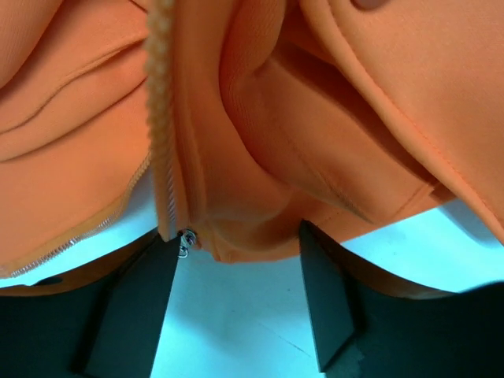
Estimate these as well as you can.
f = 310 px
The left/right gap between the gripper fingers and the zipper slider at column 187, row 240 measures 2.8 cm to the left.
